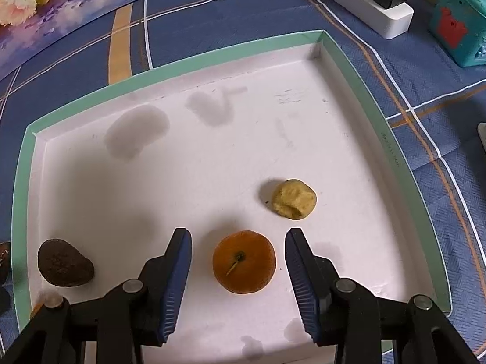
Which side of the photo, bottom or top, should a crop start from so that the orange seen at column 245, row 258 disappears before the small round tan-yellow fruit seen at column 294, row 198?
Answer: bottom
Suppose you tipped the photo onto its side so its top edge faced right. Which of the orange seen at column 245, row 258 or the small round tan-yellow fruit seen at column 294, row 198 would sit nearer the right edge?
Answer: the small round tan-yellow fruit
